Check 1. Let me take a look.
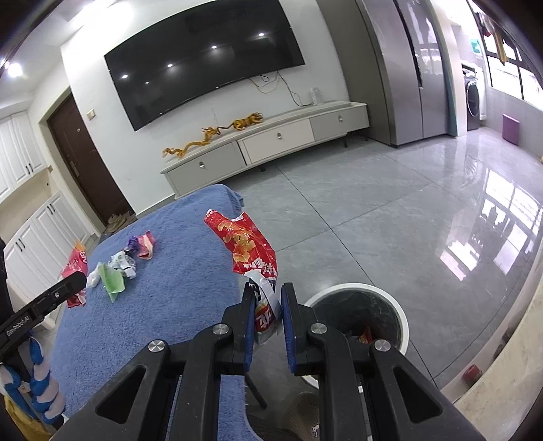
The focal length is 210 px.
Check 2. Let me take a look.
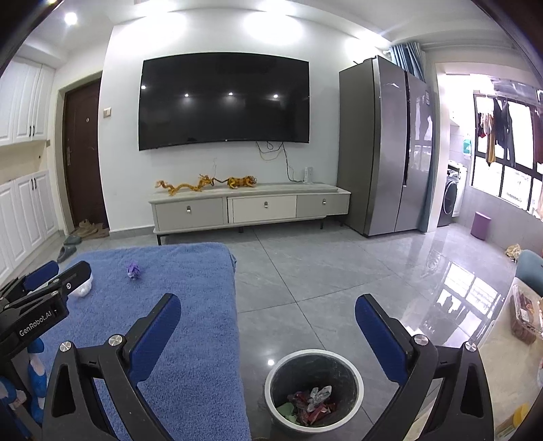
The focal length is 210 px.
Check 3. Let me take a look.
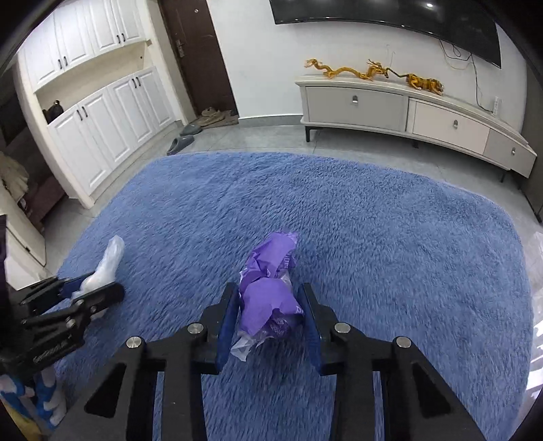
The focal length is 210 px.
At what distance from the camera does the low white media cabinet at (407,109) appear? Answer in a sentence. I'd estimate 0.801 metres.
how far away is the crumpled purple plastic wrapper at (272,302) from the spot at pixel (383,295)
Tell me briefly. Roughly 0.074 metres.
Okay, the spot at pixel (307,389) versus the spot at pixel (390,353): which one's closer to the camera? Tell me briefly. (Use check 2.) Going with the spot at pixel (390,353).
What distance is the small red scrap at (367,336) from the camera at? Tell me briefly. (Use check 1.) Approximately 0.469 metres.
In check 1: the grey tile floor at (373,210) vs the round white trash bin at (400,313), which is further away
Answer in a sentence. It would be the grey tile floor.
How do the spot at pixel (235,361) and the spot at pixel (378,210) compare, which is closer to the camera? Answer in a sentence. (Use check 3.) It's the spot at pixel (235,361).
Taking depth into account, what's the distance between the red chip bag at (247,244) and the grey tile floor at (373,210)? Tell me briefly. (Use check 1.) Around 1.038 metres, point to point.
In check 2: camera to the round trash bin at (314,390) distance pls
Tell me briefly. Estimated at 0.485 metres.
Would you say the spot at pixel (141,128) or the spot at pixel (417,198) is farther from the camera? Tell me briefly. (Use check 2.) the spot at pixel (417,198)
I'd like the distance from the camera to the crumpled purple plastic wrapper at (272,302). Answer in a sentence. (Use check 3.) It's 0.096 metres away.
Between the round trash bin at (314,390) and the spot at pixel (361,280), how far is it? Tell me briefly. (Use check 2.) Approximately 0.922 metres.
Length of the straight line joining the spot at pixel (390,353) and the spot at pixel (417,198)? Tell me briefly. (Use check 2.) Roughly 2.423 metres in a straight line.
